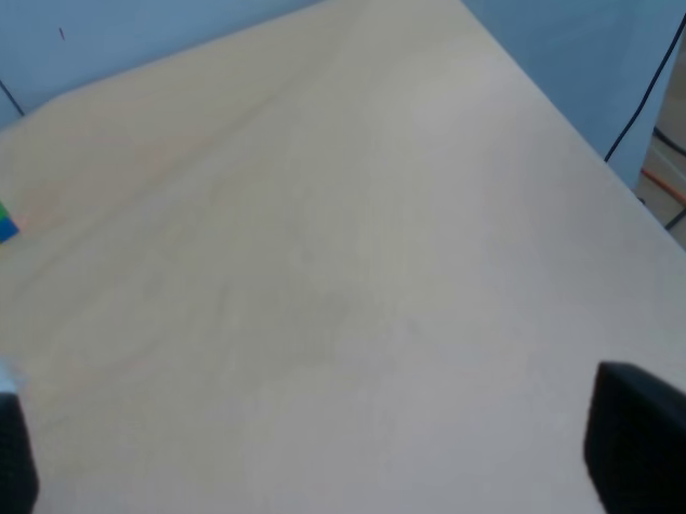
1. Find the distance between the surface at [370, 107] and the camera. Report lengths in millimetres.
588 mm from the camera.
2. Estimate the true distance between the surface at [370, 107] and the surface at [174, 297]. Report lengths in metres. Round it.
Straight line: 0.24 m.
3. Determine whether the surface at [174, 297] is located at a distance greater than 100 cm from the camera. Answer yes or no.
no
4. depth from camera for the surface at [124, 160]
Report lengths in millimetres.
598 mm or so.
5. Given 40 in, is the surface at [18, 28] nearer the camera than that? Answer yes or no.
yes
